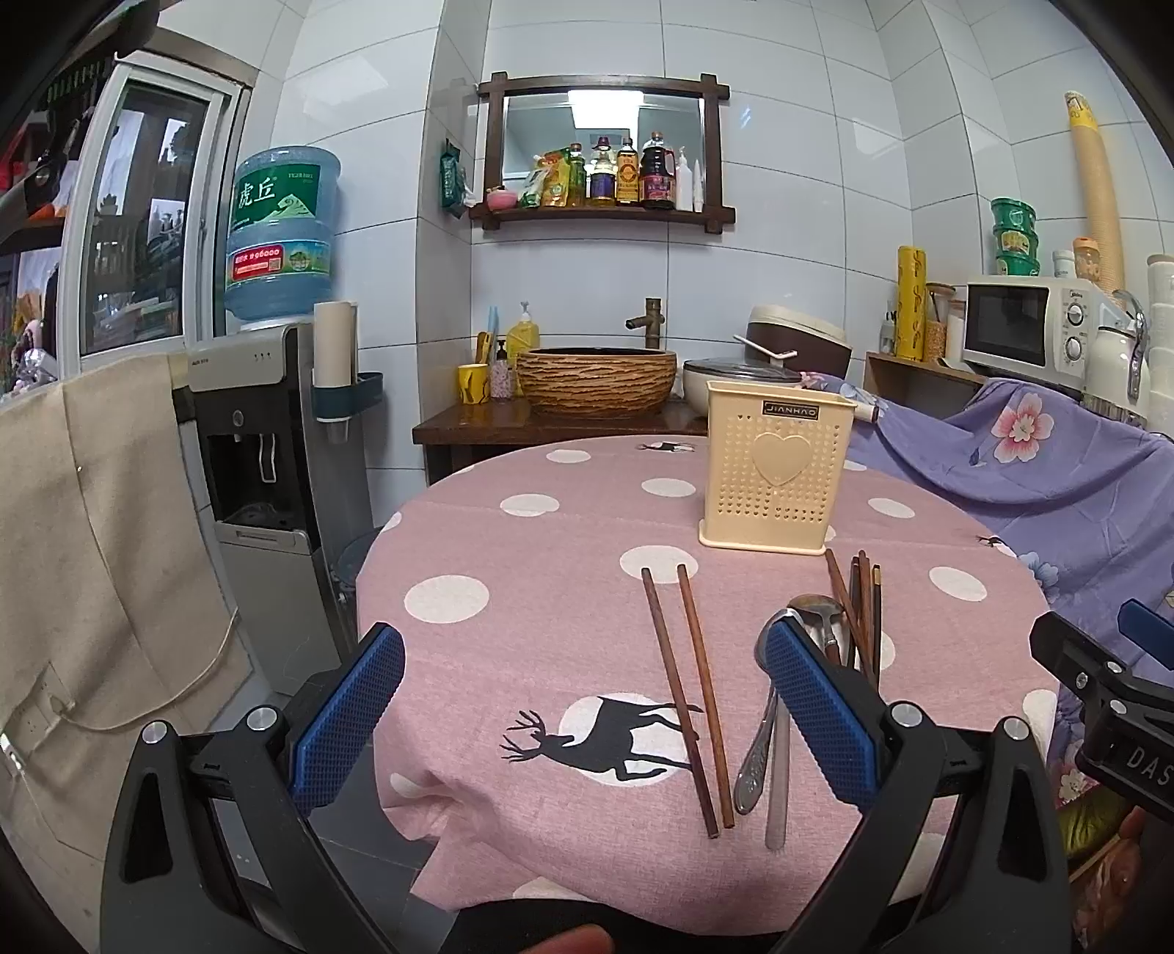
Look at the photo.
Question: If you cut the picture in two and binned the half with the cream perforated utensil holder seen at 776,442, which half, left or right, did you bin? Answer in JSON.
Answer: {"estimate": "right"}

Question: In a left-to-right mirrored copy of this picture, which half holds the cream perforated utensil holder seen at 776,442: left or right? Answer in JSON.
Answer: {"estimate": "left"}

